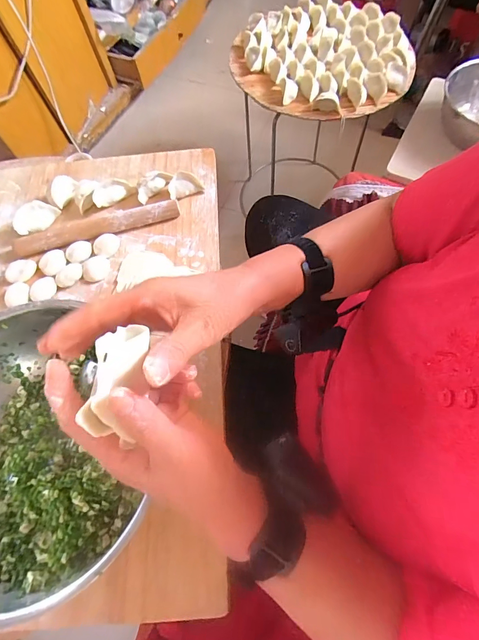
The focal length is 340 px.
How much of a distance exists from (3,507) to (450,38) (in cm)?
181.3

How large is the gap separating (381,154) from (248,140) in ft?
1.755

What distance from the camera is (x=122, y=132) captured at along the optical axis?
144.5 cm

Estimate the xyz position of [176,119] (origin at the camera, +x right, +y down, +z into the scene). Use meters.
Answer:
(-0.284, -0.911, 1.546)

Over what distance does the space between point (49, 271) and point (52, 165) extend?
220 mm

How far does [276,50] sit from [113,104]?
0.894 meters

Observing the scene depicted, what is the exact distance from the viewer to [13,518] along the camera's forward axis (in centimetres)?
35.6

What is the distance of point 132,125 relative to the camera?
4.778ft

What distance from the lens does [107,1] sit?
4.051 feet

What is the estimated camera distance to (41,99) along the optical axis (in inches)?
43.43

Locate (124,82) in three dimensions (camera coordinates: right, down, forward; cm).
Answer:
(-45.6, -95.3, 137.0)

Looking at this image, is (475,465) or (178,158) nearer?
(475,465)

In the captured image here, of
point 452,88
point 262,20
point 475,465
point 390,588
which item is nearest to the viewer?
point 475,465

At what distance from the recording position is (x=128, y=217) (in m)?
0.520

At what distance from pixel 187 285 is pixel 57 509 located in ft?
0.800

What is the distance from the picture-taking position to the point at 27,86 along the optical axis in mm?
1048

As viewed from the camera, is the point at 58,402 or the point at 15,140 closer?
the point at 58,402

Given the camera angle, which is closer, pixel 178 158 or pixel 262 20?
pixel 178 158

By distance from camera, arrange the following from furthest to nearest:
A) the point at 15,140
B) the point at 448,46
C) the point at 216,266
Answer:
1. the point at 448,46
2. the point at 15,140
3. the point at 216,266

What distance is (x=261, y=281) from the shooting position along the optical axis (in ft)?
0.894

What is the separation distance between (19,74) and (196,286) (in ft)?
3.858

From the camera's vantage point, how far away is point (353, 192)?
678 mm

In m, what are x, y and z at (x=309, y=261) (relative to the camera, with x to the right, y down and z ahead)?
(0.063, -0.054, 0.303)
